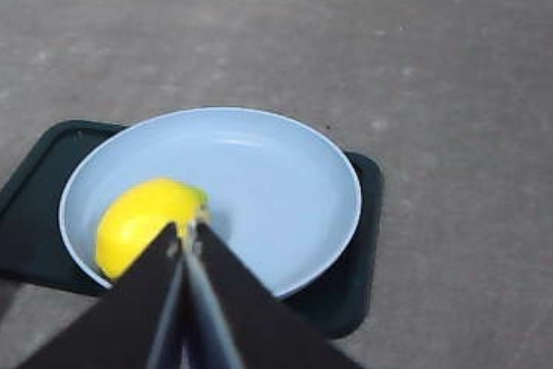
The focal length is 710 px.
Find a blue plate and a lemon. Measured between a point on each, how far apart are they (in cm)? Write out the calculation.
Blue plate: at (279, 183), depth ≈ 50.2 cm
Lemon: at (136, 216), depth ≈ 41.6 cm
Gap across the image ≈ 9.6 cm
Depth gap = 50.2 - 41.6 = 8.6 cm
Distance = √(gap across the image² + depth gap²) = √(9.6² + 8.6²) = 12.9 cm
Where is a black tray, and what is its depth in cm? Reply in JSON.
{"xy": [18, 243], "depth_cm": 48.1}
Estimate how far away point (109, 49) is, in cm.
69.7
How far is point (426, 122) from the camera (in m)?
0.563
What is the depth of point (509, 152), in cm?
52.5
